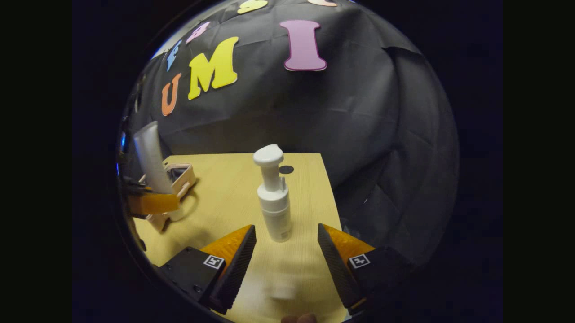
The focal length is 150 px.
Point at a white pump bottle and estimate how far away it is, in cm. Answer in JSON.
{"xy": [273, 198], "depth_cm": 20.2}
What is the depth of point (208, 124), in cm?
66.5
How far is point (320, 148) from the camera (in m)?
0.686
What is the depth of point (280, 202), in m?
0.208
